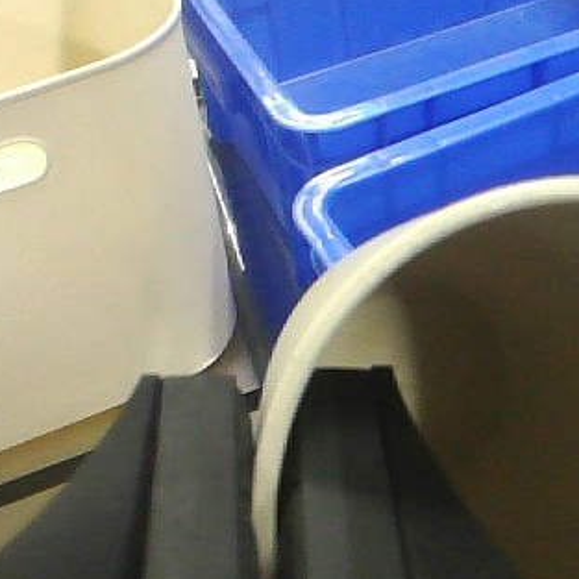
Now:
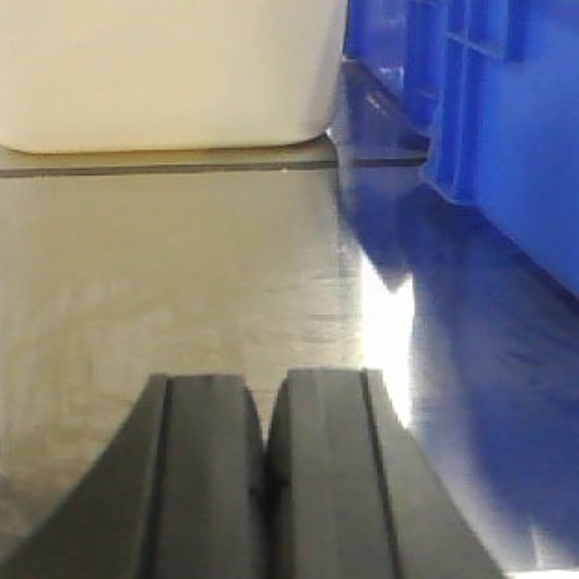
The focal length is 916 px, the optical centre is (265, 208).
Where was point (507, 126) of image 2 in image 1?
hidden
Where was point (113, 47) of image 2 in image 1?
[1, 372]
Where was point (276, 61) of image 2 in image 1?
[169, 322]
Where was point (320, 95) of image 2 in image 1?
[220, 319]
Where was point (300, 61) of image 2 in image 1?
[193, 311]
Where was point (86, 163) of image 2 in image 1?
[9, 471]
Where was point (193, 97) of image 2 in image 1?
[96, 376]
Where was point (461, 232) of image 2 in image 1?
hidden
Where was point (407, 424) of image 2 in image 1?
out of view
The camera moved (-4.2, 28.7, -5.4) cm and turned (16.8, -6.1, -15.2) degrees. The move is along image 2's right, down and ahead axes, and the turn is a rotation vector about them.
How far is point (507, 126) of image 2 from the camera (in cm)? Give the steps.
Same point in image 1: hidden, so can't triangulate
Depth ~ 40.4 cm
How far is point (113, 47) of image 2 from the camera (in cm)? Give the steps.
Same point in image 1: (1, 372)
Lens distortion: small
Without the rotation = (1, 372) rotated by (-16.8, 6.1, 15.2) degrees = (12, 591)
Disparity in y = 591 - 47 = 544 px
Pixels from centre = 591 - 208 = 383 px
Depth = (focal length * move down - pixels from centre * move ahead) / disparity = (916 * 28.7 - 383 * (-5.4)) / 544 = (26289.2 - (-2068.2)) / 544 = 28357.4 / 544 = 52.1 cm
